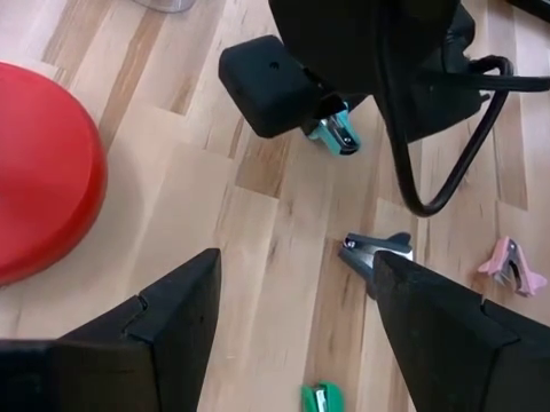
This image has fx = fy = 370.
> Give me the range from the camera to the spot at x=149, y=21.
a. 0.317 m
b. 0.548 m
a. 0.317 m
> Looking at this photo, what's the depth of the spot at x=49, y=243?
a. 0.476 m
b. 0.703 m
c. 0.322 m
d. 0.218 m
d. 0.218 m
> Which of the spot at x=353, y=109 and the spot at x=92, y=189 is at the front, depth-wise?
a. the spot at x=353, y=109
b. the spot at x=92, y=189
b. the spot at x=92, y=189
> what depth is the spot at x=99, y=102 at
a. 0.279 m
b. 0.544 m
a. 0.279 m
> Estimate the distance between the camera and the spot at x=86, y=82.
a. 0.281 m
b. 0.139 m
a. 0.281 m
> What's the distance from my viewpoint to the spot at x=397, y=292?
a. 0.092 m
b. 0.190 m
a. 0.092 m
